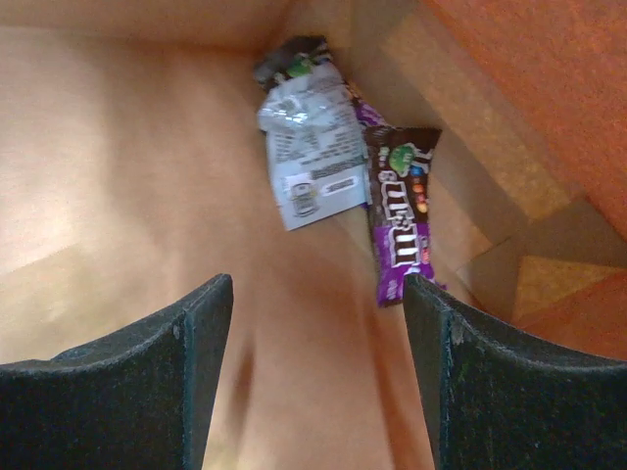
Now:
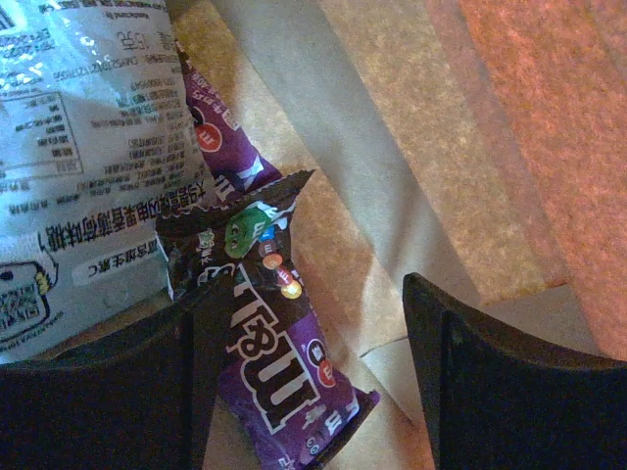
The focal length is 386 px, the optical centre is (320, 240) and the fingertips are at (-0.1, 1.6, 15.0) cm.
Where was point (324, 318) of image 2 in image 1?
[434, 234]
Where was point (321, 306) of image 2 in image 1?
[434, 229]
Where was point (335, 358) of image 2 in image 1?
[433, 254]
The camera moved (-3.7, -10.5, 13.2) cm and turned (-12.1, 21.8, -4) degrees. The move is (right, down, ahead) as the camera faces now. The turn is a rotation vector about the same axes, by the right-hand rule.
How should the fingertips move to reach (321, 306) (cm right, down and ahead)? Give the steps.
In image 1: (434, 229)
Lens distortion: small
Corrected for the turn = (434, 229) rotated by (12.1, -21.8, 4) degrees = (288, 150)
Shift in y = 150 - 306 = -156 px
Pixels from centre = 150 - 240 = -90 px
Depth = (focal length * move down - pixels from centre * move ahead) / shift = (386 * (-10.5) - (-90) * 13.2) / (-156) = (-4053 - (-1188)) / (-156) = -2865 / (-156) = 18.4 cm
Right of the camera = (x - centre x) * depth / focal length = (321 - 320) * 18.4 / 386 = 0.0 cm
Down from the camera = (y - centre y) * depth / focal length = (306 - 240) * 18.4 / 386 = 3.1 cm
Offset = (right, down, depth) - fingertips = (0.0, 3.1, 18.4) - (-0.1, 1.6, 15.0) = (0.1, 1.5, 3.4) cm
Between the fingers? no
